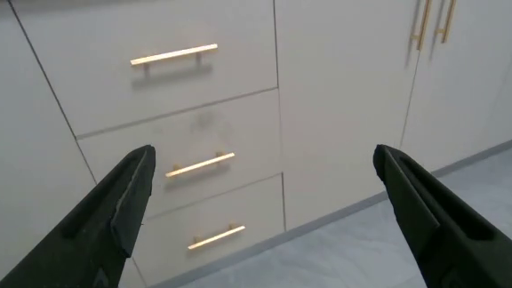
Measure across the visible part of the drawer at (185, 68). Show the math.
Real size ≈ 40.3 cm
Edges: (44, 68), (276, 68)
Size in the image = 276 − 44 = 232 px
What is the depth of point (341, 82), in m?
0.686
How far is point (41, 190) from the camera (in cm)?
52.4
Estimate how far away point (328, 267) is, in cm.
79.3
